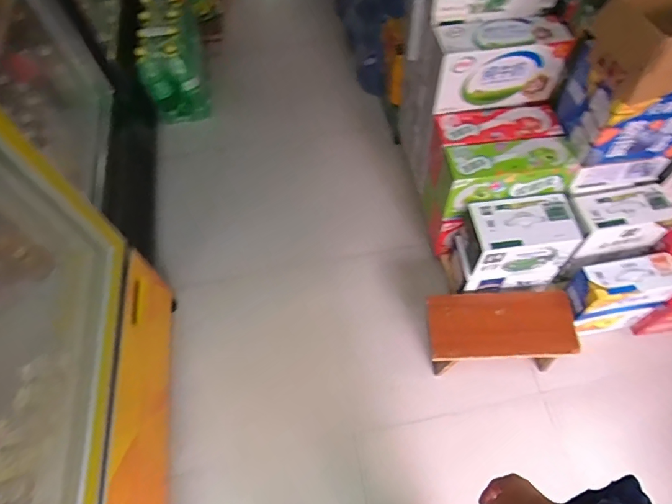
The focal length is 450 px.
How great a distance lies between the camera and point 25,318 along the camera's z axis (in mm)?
1197

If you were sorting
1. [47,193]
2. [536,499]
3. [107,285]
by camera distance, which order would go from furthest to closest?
[107,285] → [47,193] → [536,499]

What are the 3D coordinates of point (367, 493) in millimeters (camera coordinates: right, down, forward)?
(100, 737, 1377)

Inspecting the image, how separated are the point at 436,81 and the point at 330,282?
2.675 feet

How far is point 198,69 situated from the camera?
194.3 centimetres

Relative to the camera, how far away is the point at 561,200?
4.221 feet

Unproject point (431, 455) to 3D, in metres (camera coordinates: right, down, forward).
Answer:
(0.304, 0.643, 1.402)

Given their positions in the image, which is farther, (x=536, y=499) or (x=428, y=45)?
(x=428, y=45)

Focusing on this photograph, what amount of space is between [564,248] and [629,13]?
0.619 metres

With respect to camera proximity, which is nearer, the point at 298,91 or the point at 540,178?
the point at 540,178

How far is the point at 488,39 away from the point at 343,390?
1.139 meters

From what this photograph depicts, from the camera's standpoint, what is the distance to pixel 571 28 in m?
1.205

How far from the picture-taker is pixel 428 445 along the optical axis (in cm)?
141.2

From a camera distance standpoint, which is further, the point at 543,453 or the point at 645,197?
the point at 543,453

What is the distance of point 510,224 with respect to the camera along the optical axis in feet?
4.136

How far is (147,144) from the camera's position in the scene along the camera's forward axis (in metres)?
1.863

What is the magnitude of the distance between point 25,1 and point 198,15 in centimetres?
98.7

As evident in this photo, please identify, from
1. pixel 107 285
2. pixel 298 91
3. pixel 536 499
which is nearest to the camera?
pixel 536 499

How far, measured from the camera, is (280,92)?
7.122ft

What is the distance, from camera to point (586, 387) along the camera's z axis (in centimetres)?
142.8

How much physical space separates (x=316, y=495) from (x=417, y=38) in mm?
1400

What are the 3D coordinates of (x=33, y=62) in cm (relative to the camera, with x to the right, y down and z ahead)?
(-83.7, -52.9, 135.0)

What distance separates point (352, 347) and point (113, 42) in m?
1.395
